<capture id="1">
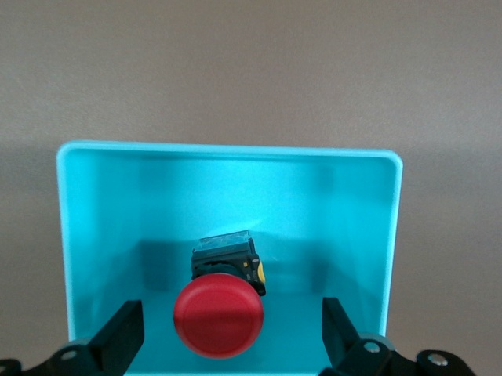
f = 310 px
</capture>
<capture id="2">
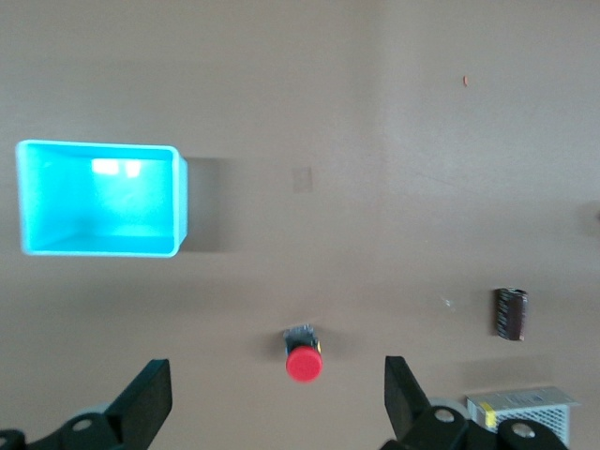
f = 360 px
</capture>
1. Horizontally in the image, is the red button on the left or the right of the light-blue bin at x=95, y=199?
right
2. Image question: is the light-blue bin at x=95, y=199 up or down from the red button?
up
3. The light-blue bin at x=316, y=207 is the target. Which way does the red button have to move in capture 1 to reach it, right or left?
right
